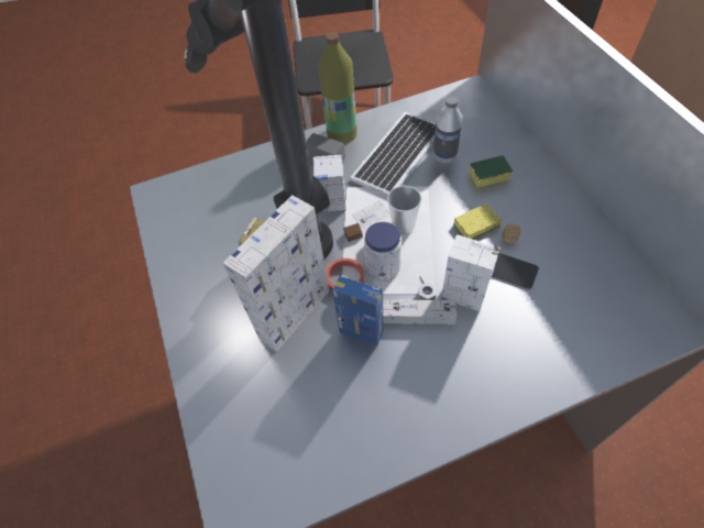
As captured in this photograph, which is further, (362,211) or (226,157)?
(226,157)

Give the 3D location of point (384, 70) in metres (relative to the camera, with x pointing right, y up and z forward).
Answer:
(0.147, 0.875, 2.365)

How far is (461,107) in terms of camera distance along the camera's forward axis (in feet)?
5.105

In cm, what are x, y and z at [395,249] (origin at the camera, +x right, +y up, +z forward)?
(9.5, 3.3, 114.6)

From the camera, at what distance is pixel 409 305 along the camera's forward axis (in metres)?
1.151

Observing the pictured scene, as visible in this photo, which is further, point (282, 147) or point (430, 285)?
point (430, 285)

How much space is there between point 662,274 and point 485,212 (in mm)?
419

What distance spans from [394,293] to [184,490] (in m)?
1.191

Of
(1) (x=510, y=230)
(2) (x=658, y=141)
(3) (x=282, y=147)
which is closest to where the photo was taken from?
(3) (x=282, y=147)

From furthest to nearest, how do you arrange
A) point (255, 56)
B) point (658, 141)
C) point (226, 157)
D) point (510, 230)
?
point (226, 157)
point (510, 230)
point (658, 141)
point (255, 56)

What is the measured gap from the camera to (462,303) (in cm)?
117.3

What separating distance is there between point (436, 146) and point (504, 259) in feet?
1.230

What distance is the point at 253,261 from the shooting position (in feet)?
2.991

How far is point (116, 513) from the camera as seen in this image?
5.960ft

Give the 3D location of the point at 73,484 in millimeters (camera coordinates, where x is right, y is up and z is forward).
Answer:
(-1004, -794, 1879)

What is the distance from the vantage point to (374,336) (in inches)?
43.52

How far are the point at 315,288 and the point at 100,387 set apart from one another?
4.529 ft

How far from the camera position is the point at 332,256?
128.0cm

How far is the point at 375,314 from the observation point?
102.1 centimetres

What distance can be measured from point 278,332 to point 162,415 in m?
1.148

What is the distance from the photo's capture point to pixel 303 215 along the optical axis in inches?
37.94

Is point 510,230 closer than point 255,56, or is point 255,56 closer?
point 255,56

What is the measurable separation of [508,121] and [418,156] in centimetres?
30.6
